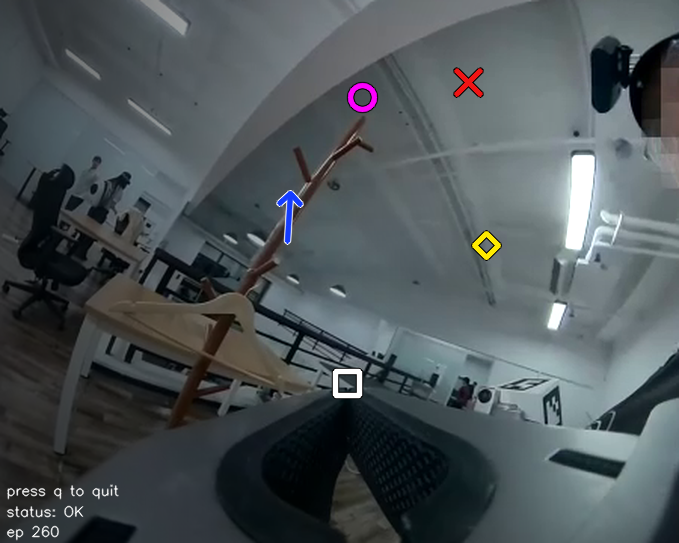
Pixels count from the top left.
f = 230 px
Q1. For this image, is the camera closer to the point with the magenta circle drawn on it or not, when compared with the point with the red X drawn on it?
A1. No.

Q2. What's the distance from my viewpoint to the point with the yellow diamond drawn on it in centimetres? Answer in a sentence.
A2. Measured from the camera, the point with the yellow diamond drawn on it is 336 cm away.

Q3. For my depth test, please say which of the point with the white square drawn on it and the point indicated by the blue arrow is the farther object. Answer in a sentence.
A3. From the camera's viewpoint, the farther of the point with the white square drawn on it and the point indicated by the blue arrow is the point indicated by the blue arrow.

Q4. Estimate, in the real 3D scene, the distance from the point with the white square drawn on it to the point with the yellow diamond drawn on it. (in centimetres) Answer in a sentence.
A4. Going straight from the point with the white square drawn on it to the point with the yellow diamond drawn on it covers 306 cm.

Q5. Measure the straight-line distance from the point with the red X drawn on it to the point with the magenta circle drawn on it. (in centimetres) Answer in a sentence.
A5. The point with the red X drawn on it and the point with the magenta circle drawn on it are 116 cm apart.

